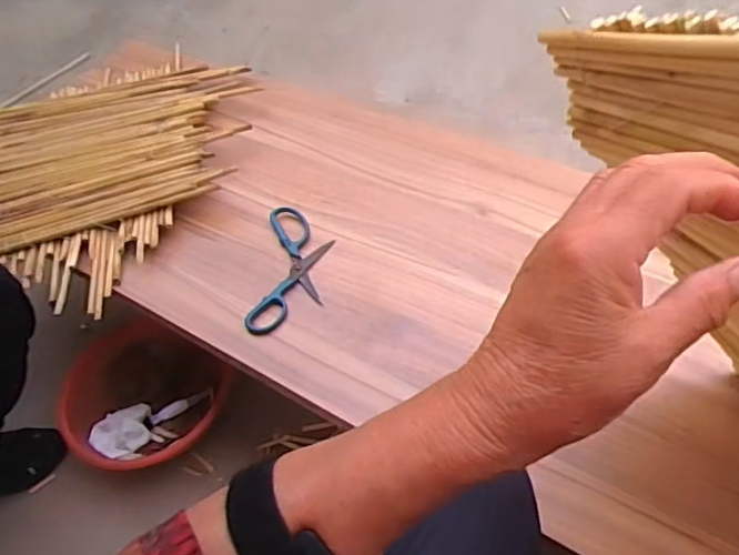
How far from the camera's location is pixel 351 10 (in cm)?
170.0

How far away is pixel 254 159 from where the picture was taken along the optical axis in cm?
94.9

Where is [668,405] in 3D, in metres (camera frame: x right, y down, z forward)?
(0.291, 0.125, 0.601)

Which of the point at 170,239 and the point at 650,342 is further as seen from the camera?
the point at 170,239

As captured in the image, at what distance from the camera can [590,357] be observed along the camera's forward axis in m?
0.212

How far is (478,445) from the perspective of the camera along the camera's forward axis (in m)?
0.227

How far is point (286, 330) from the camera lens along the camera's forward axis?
2.508 ft

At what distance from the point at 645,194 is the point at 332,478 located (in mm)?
156

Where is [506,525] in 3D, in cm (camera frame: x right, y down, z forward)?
(10.4, 18.8, 46.8)

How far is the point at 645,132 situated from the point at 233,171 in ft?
2.040

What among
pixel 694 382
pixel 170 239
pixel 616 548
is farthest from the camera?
pixel 170 239

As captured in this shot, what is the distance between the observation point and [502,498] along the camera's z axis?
0.474 metres

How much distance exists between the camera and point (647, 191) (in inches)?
8.67

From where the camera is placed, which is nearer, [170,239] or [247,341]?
[247,341]

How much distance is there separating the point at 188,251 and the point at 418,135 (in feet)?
1.277

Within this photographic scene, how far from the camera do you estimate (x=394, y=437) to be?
0.780ft

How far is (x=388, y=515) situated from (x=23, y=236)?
90.5 cm

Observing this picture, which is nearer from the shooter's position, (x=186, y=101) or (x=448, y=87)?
(x=186, y=101)

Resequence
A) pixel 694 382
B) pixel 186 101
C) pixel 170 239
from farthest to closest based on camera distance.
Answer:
1. pixel 186 101
2. pixel 170 239
3. pixel 694 382

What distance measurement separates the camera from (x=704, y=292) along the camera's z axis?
8.67 inches

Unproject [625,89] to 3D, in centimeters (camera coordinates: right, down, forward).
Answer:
(16.6, -12.2, 40.1)

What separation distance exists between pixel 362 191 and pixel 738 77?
61.7cm

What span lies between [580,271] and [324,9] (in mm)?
1686
